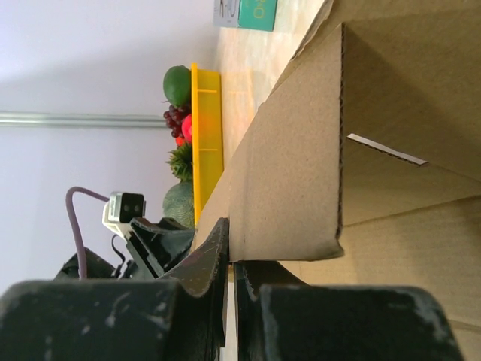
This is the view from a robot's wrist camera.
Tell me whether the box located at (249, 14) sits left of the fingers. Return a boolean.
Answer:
false
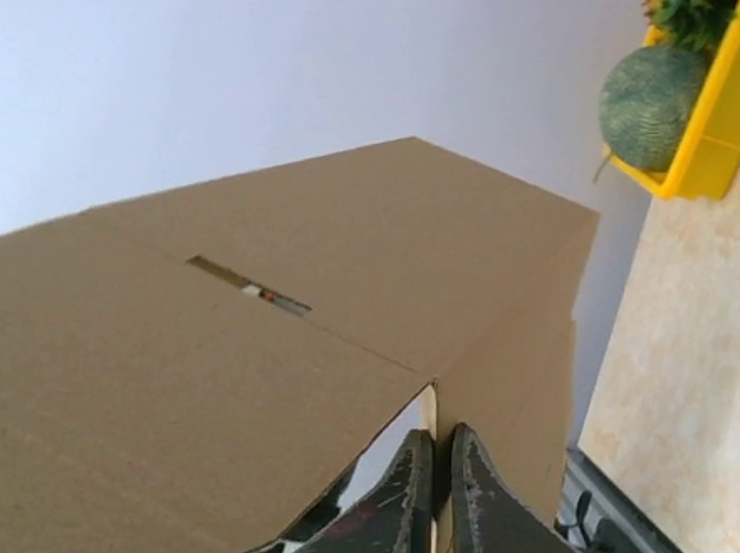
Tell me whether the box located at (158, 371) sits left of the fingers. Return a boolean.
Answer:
true
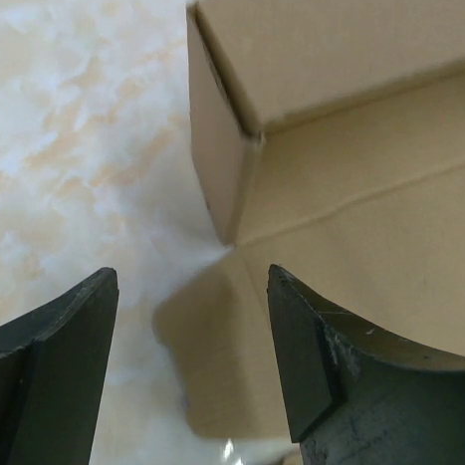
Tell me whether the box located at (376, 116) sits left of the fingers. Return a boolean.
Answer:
false
